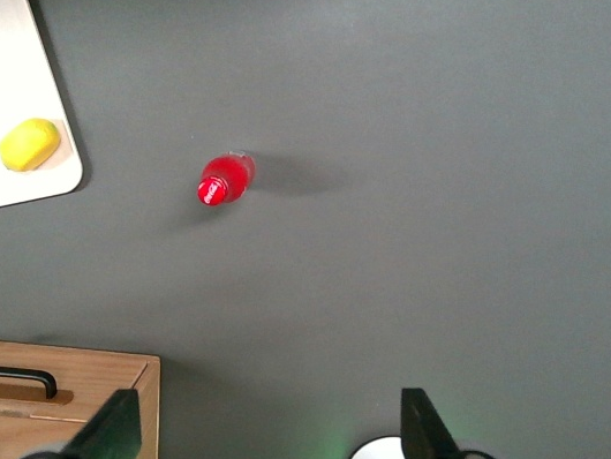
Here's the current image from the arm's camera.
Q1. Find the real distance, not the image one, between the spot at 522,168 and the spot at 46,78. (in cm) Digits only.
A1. 63.3

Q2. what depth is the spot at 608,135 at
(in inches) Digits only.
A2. 23.8

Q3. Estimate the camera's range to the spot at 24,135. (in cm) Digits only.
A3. 53.4

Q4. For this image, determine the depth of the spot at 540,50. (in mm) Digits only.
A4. 575

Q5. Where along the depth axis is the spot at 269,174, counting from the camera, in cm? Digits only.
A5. 59.8

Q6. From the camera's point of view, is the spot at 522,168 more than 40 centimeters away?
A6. Yes

